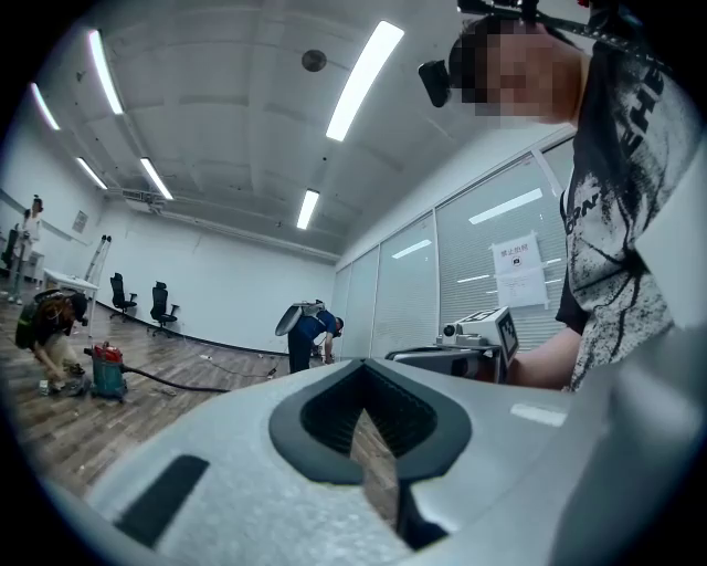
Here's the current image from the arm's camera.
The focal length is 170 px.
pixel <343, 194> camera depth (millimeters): 3245
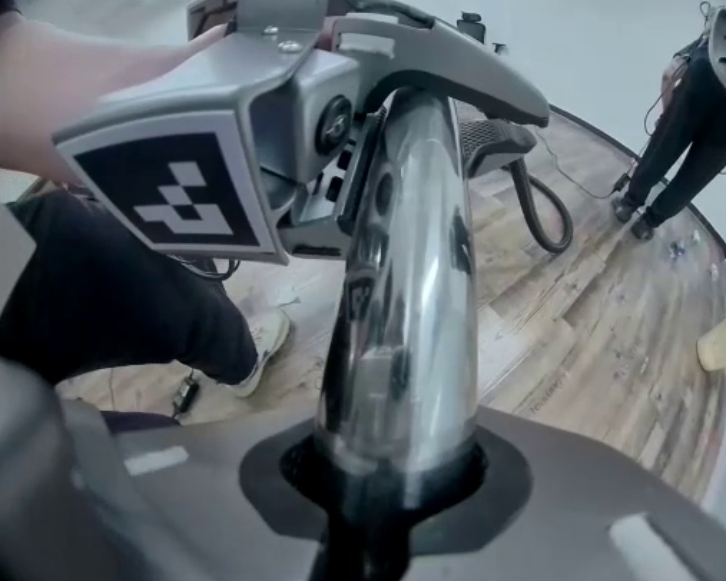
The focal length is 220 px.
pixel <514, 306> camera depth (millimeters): 592
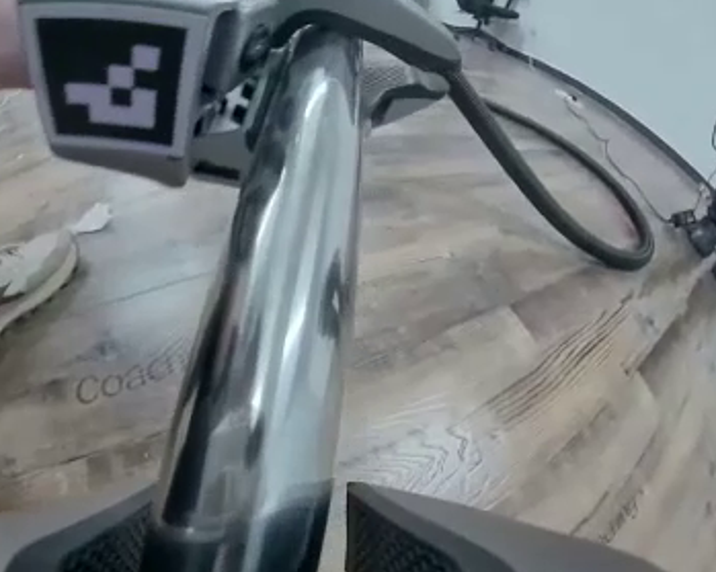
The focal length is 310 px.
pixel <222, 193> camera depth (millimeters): 492
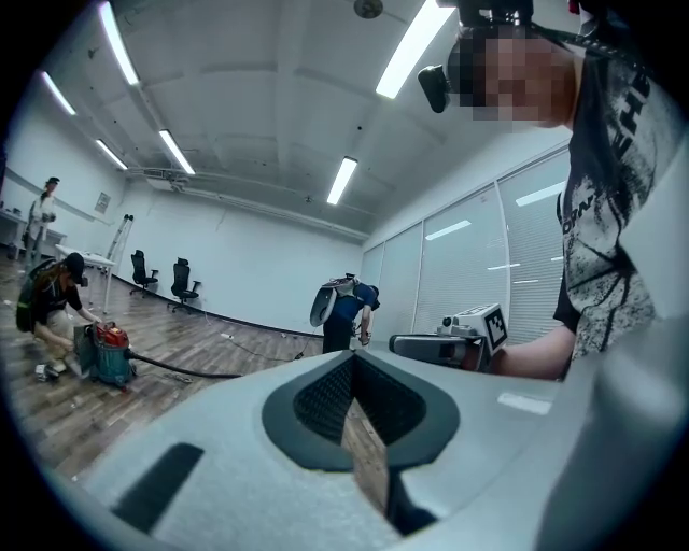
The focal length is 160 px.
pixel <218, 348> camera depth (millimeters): 1810
